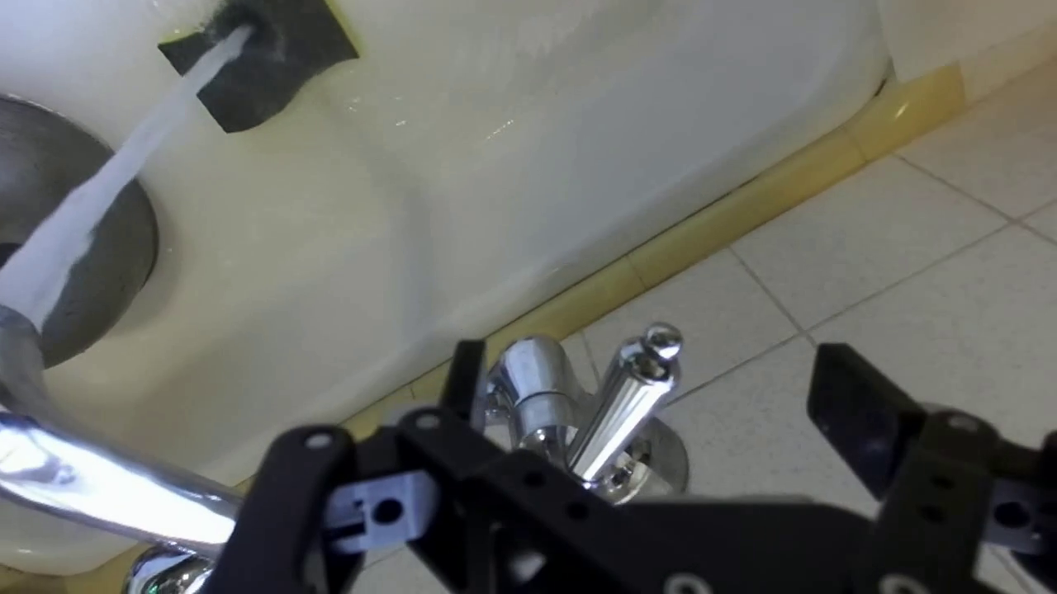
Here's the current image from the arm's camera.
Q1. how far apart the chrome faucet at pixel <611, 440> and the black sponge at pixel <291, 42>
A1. approx. 379 mm

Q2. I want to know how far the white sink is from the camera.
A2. approx. 509 mm

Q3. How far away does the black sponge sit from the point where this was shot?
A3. approx. 423 mm

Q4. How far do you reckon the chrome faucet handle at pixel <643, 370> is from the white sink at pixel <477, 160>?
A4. approx. 370 mm

